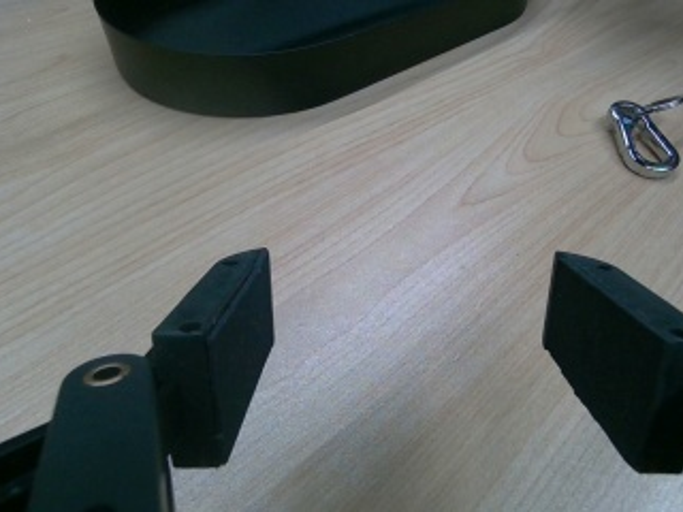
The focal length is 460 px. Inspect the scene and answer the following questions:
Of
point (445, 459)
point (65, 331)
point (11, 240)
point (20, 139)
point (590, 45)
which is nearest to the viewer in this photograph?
point (445, 459)

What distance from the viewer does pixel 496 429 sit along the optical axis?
4.99 inches

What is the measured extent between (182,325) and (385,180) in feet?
0.45

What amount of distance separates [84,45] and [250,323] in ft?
0.85

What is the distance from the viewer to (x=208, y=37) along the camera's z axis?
0.903 ft

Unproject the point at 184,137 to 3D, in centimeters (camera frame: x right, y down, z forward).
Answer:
(-7.1, -5.4, 21.4)

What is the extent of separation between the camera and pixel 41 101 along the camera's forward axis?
23.1 centimetres

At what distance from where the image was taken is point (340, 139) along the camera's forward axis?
0.21 m

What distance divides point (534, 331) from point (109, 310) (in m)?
0.14

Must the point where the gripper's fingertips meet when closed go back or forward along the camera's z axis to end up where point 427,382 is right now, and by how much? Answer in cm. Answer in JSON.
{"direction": "forward", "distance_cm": 2.4}

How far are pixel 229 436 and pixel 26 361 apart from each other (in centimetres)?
10.1

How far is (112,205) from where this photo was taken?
18.4 cm

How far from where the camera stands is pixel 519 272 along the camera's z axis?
163mm

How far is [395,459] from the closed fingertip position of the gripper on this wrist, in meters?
0.05

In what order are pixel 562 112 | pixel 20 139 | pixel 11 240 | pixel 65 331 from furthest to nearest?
pixel 562 112 → pixel 20 139 → pixel 11 240 → pixel 65 331

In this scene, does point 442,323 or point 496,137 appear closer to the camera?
point 442,323

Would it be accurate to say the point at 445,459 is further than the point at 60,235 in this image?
No

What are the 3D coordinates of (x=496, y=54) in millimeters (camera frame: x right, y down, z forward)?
(93, -121, 272)

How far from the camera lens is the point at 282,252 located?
0.17 m

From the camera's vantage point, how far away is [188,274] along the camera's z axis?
16.3cm

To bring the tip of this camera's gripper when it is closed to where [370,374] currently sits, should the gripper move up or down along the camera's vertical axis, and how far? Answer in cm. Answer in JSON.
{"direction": "down", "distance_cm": 2.9}

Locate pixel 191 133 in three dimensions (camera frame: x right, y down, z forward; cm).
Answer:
(-6.9, -5.7, 21.6)

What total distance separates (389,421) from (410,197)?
0.09 m

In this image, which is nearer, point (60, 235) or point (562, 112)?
point (60, 235)

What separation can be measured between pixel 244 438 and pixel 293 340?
0.03m

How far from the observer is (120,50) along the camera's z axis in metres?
0.22

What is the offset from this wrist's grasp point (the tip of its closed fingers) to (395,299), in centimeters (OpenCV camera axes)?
(0.3, 0.8, 4.4)
